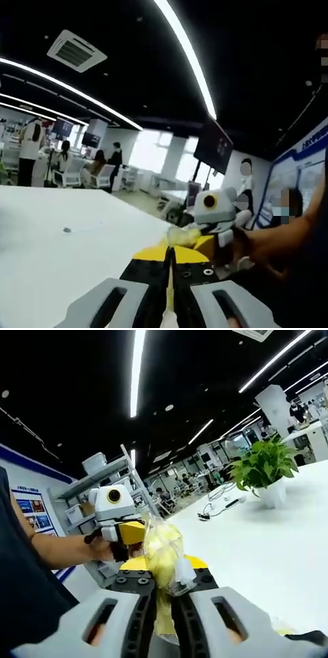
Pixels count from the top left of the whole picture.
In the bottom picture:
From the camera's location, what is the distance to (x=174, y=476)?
576.8 cm

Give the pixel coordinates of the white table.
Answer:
(307, 549)

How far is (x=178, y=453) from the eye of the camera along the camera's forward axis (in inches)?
230.83

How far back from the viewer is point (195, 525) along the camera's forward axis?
0.984m

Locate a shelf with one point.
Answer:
(101, 477)

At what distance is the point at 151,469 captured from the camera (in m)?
5.850

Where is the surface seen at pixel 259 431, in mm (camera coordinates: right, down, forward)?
(3735, -2413, 4291)

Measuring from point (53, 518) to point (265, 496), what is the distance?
8.078 feet

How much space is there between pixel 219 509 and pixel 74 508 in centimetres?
197.7

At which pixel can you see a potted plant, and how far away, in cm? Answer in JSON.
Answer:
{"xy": [264, 467], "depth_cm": 45.4}

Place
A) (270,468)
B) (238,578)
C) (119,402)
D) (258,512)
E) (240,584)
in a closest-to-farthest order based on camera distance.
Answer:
(240,584)
(238,578)
(270,468)
(258,512)
(119,402)

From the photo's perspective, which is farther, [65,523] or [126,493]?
[65,523]

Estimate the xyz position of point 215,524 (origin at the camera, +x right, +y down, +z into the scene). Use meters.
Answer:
(0.309, 0.183, 0.812)

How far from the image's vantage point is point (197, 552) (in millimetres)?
628

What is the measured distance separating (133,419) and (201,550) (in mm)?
3097

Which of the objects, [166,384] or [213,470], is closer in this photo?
[166,384]

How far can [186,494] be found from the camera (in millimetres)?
5662

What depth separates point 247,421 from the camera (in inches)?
179.94

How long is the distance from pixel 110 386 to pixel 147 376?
0.632 metres

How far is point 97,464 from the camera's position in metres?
2.159
